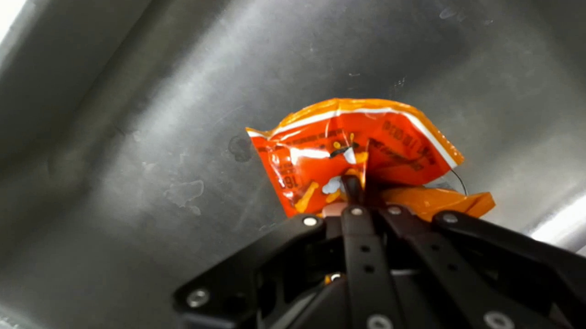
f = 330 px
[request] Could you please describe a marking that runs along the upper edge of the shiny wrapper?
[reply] A white stripe runs along it, separating the orange edge from the red area.
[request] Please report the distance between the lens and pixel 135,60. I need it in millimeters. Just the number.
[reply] 250
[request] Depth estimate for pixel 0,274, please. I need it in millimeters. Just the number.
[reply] 213
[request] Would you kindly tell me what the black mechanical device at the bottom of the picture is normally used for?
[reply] Gripping and picking up objects
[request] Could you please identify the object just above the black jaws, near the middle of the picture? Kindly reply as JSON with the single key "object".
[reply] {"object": "orange and red packet"}
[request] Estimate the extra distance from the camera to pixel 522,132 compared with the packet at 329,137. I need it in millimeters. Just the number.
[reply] 145
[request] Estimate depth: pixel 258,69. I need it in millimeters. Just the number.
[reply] 264
